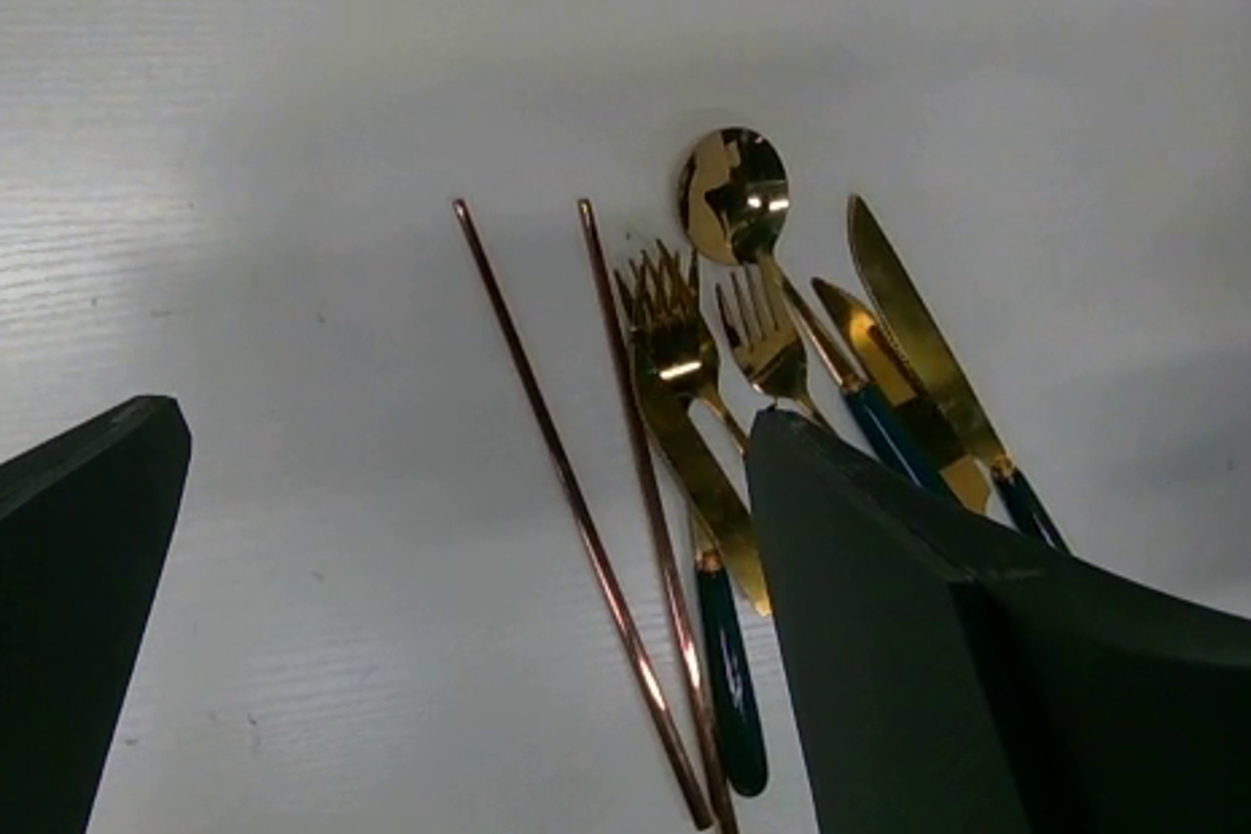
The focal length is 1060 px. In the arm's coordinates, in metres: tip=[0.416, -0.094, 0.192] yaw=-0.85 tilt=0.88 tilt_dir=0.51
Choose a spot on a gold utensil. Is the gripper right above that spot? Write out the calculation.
Gold utensil: at (461, 211)
Spot straight below the gripper: (339, 348)
Gap right in the picture ≈ 0.037 m
Gap up in the picture ≈ 0.042 m
Picture right, in the arm's axes = (cos(yaw), sin(yaw)) = (cos(-0.85), sin(-0.85)) = (0.660, -0.751)
Picture up, in the arm's axes = (-sin(yaw), cos(yaw)) = (0.751, 0.660)
Move = gap right × picture right + gap up × picture up = 0.037 × (0.660, -0.751) + 0.042 × (0.751, 0.660) = (0.056, 0.000) m
Goal = tip + move = (0.416, -0.094) + (0.056, 0.000) = (0.472, -0.094) m
Length of the move = √(0.056² + 0.000²) = 0.056 m
Lined up (within 0.02 m)? 0.056 ≥ 0.02, so no
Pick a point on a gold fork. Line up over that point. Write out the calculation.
Gold fork: at (760, 326)
Spot straight below the gripper: (339, 348)
Gap right in the picture ≈ 0.138 m
Gap up in the picture ≈ 0.005 m
Picture right, in the arm's axes = (cos(yaw), sin(yaw)) = (cos(-0.85), sin(-0.85)) = (0.660, -0.751)
Picture up, in the arm's axes = (-sin(yaw), cos(yaw)) = (0.751, 0.660)
Move = gap right × picture right + gap up × picture up = 0.138 × (0.660, -0.751) + 0.005 × (0.751, 0.660) = (0.095, -0.100) m
Goal = tip + move = (0.416, -0.094) + (0.095, -0.100) = (0.511, -0.194) m
Length of the move = √(0.095² + (-0.100)²) = 0.138 m
Lined up already (within 0.02 m)? 0.138 ≥ 0.02, so no
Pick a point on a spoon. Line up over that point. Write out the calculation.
Spoon: at (735, 197)
Spot straight below the gripper: (339, 348)
Gap right in the picture ≈ 0.123 m
Gap up in the picture ≈ 0.048 m
Picture right, in the arm's axes = (cos(yaw), sin(yaw)) = (cos(-0.85), sin(-0.85)) = (0.660, -0.751)
Picture up, in the arm's axes = (-sin(yaw), cos(yaw)) = (0.751, 0.660)
Move = gap right × picture right + gap up × picture up = 0.123 × (0.660, -0.751) + 0.048 × (0.751, 0.660) = (0.117, -0.061) m
Goal = tip + move = (0.416, -0.094) + (0.117, -0.061) = (0.533, -0.155) m
Length of the move = √(0.117² + (-0.061)²) = 0.132 m
Lined up already (within 0.02 m)? 0.132 ≥ 0.02, so no
